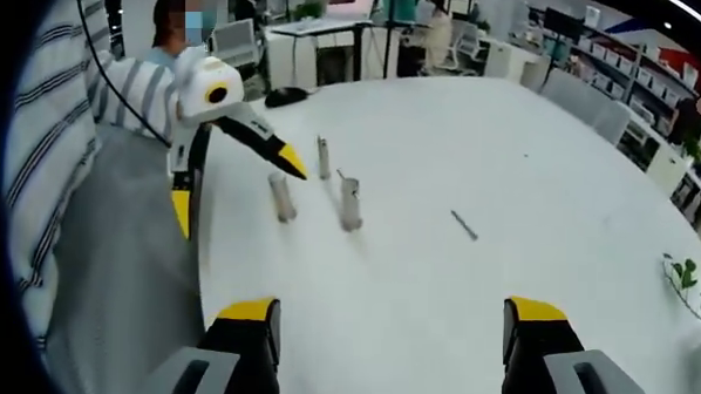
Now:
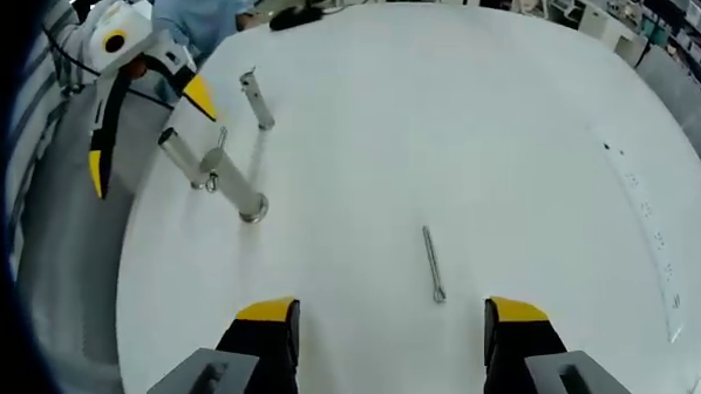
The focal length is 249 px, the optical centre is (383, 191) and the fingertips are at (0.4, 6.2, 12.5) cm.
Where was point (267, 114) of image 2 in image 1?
[327, 167]
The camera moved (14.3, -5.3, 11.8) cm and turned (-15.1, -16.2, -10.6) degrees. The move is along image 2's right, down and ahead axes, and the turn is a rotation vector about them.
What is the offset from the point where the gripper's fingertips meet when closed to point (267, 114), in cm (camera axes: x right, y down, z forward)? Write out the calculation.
In image 1: (327, 167)
Lens distortion: too large to triangulate
Depth ≈ 21.6 cm
Right of the camera ≈ -11.4 cm
Down from the camera ≈ -7.6 cm
Offset = (right, down, depth) - fingertips = (-11.4, -7.6, 21.6) - (0.4, 6.2, 12.5) = (-11.8, -13.8, 9.1) cm
Between the fingers? no
